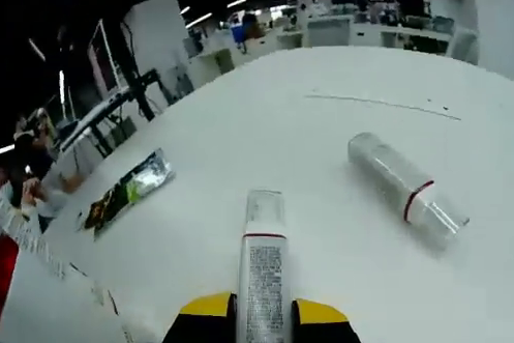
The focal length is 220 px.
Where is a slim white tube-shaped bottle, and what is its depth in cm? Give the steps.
Location: (264, 291)
Endpoints: (239, 286), (289, 286)
Size in the image = 289 - 239 = 50 px
Real size ≈ 2.5 cm
Distance = focal length * real size / size in the image = 220 * 2.5 / 50 = 11.0 cm
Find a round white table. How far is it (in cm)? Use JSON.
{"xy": [337, 125], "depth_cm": 25.5}
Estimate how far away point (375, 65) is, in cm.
42.2
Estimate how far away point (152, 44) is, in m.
2.937
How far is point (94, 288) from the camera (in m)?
0.176
